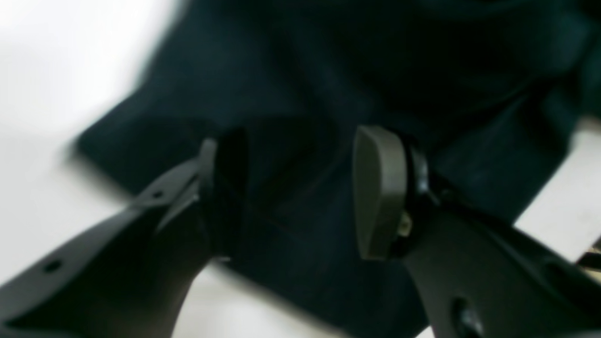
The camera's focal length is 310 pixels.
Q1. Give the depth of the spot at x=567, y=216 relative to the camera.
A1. 201 millimeters

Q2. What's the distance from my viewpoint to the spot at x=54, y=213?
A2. 159 millimeters

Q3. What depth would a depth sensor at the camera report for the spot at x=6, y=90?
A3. 141 millimeters

